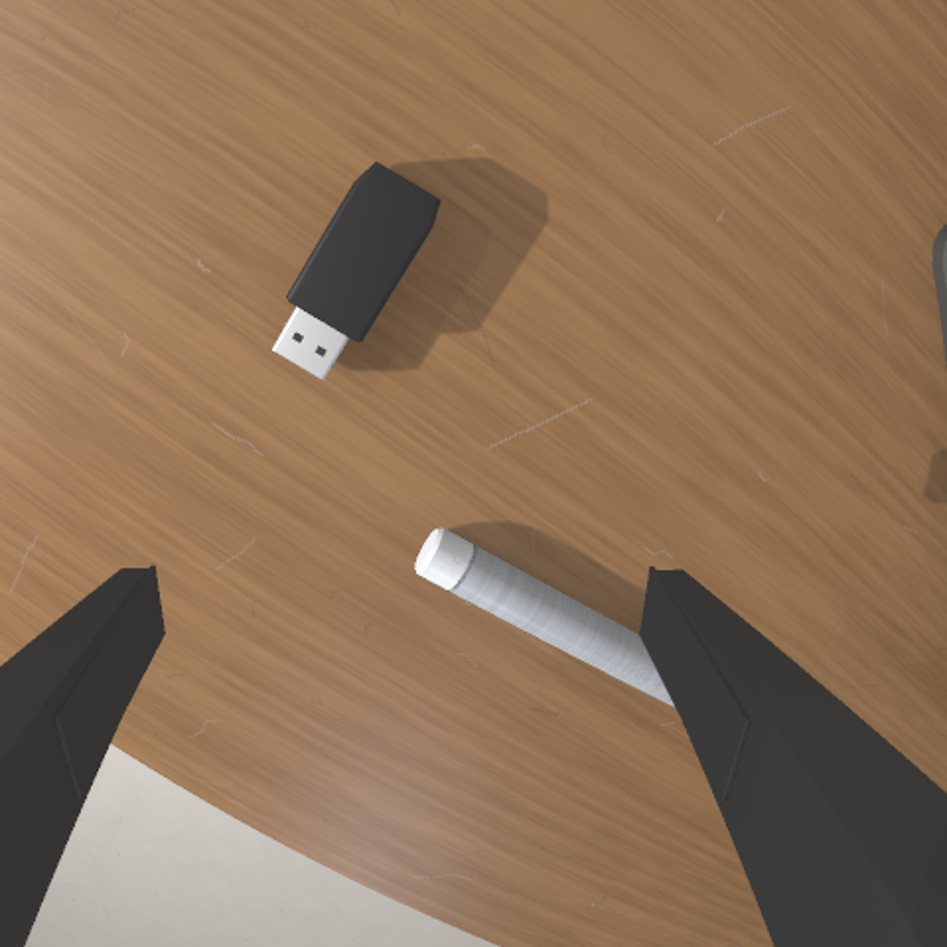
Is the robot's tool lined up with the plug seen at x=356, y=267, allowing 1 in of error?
no
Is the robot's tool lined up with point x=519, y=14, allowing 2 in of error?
no
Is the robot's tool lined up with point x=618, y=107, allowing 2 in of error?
no
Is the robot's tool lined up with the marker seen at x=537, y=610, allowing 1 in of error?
no
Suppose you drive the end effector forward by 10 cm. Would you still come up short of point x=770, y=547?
no
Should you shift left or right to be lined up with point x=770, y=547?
I'd say right.
